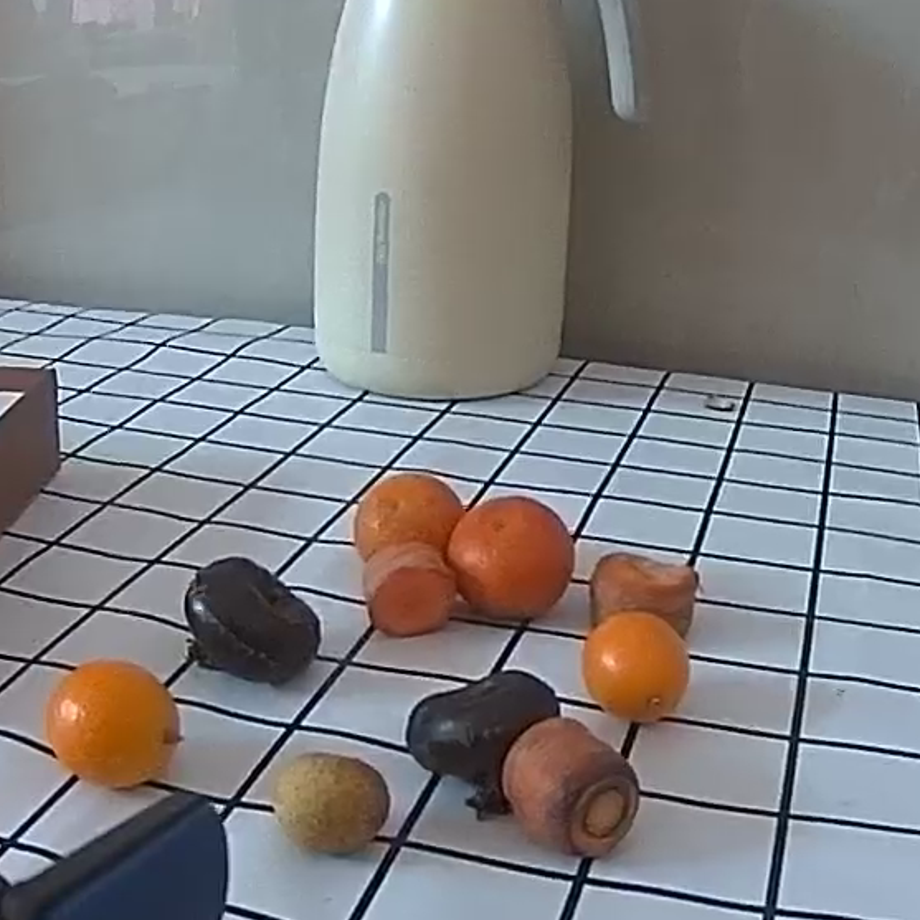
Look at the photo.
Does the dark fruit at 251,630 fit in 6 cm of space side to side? yes
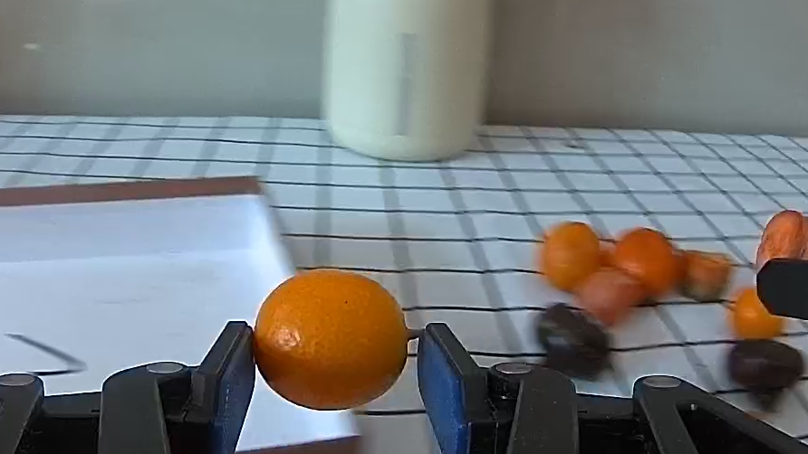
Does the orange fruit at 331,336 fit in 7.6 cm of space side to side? yes
